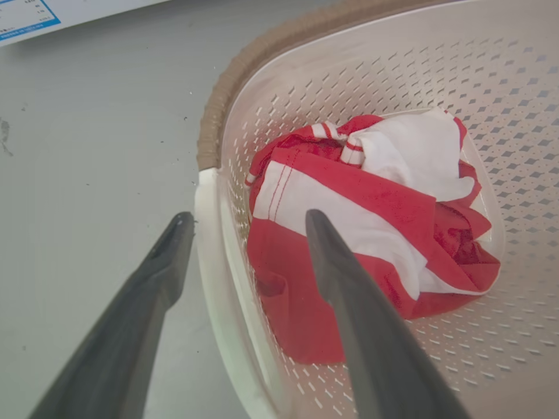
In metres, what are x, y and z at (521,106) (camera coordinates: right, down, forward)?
(0.209, -0.089, 0.250)

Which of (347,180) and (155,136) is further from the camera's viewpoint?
(155,136)

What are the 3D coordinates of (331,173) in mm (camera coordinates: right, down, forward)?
(36, -26, 207)

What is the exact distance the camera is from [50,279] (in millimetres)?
253

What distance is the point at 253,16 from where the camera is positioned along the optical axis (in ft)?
0.95

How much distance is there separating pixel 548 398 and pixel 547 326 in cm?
6.9

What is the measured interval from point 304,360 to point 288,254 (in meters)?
0.08

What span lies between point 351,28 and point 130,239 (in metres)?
0.25

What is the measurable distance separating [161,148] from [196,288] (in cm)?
14.0

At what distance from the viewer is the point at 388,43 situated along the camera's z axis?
171 millimetres

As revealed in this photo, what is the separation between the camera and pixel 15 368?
0.24m

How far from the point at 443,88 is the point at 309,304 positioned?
0.724 ft

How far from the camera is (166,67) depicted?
0.907ft

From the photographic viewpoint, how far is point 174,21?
27.8 cm

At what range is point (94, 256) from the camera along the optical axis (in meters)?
0.26

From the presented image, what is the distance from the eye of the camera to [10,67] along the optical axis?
0.26 metres

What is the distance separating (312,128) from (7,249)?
1.007 ft

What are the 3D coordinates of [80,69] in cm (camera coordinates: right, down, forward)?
(-20.1, -14.2, 26.6)

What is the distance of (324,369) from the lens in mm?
216

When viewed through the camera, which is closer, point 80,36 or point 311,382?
point 311,382

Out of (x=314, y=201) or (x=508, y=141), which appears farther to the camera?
(x=508, y=141)
